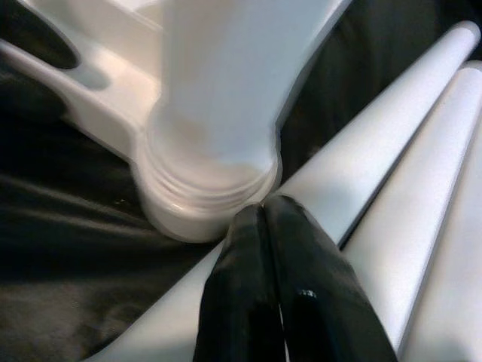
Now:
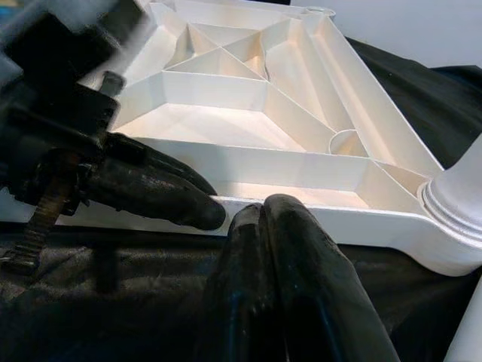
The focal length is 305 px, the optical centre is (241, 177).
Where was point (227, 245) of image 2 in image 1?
on the gripper
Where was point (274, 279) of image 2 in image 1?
on the gripper
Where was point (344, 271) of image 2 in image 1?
on the gripper
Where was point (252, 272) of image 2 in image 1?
on the gripper
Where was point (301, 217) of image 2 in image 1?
on the gripper
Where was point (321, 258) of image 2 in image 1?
on the gripper
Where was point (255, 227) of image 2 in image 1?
on the gripper
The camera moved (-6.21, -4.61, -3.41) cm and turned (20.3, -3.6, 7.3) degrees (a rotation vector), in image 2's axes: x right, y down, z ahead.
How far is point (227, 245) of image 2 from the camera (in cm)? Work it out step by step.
Same point in image 1: it moves with the camera, so can't triangulate
Depth ≈ 7.2 cm
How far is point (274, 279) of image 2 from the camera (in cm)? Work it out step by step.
Same point in image 1: it moves with the camera, so can't triangulate
Depth ≈ 6.3 cm
